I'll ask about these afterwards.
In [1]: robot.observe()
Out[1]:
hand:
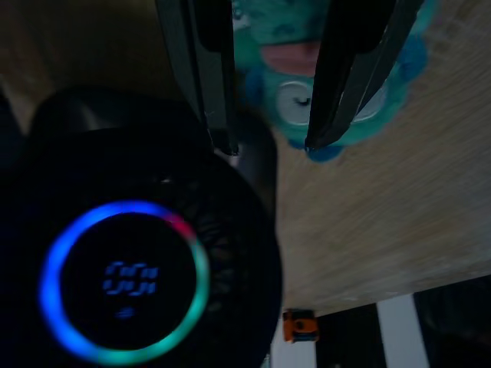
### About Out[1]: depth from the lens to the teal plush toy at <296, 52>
About 13.3 centimeters

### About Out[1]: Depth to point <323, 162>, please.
About 23.1 centimeters

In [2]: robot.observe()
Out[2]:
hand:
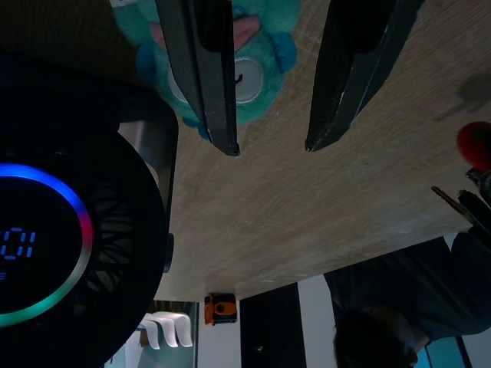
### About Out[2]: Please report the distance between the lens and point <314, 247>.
About 53.4 centimeters

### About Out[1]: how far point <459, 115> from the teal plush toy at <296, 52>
About 12.1 centimeters

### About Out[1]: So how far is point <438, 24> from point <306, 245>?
About 29.7 centimeters

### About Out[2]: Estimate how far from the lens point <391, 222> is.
About 44.2 centimeters

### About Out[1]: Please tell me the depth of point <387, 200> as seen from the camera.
About 28.3 centimeters

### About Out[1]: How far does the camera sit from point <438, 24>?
About 13.6 centimeters

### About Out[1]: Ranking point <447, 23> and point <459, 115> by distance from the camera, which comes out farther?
Point <459, 115>

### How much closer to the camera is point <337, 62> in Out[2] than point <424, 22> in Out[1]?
5.9 centimeters

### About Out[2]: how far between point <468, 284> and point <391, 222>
About 56.7 centimeters

